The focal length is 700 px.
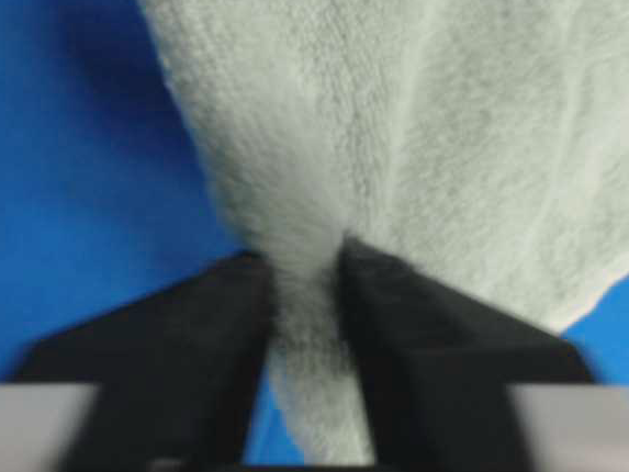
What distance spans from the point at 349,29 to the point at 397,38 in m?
0.01

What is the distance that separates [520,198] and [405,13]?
6.4 centimetres

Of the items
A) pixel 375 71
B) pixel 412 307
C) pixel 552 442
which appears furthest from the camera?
pixel 375 71

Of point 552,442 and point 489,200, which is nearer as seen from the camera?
point 552,442

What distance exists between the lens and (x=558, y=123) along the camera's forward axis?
0.20 metres

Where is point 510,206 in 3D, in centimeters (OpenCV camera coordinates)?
(5.7, -0.8, 20.4)

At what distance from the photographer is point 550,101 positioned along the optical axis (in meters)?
0.20

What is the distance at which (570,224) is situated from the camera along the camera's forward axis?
22.0 centimetres

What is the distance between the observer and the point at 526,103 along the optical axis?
0.20 meters

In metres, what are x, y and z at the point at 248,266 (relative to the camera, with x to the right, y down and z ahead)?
(-0.014, 0.007, 0.153)

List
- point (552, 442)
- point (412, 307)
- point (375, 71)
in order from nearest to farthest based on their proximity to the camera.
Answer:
point (552, 442) < point (412, 307) < point (375, 71)

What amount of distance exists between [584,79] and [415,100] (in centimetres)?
5.5

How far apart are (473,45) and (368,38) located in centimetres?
3.4

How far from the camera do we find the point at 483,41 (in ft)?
0.63

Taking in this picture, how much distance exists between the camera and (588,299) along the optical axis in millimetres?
228

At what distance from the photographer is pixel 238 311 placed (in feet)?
0.41

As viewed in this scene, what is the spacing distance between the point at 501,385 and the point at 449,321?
0.02 m

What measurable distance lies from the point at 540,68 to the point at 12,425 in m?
0.17

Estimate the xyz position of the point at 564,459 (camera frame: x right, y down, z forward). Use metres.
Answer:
(0.031, 0.028, 0.086)

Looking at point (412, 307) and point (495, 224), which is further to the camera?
point (495, 224)

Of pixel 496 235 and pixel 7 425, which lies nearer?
pixel 7 425

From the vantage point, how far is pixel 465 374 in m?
0.09

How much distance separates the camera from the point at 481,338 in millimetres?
100
